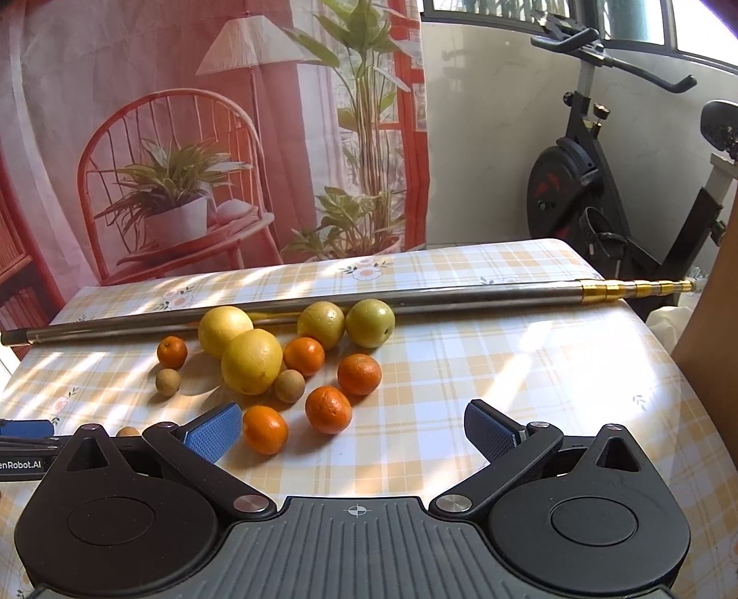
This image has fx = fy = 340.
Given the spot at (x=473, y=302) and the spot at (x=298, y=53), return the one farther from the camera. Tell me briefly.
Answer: The spot at (x=298, y=53) is the more distant one.
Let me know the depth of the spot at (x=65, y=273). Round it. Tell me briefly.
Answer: 0.53 metres, roughly.
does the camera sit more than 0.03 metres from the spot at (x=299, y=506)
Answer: yes
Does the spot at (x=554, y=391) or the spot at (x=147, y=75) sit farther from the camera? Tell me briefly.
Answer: The spot at (x=147, y=75), by depth.
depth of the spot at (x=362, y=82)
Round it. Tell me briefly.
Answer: It's 0.69 metres away.
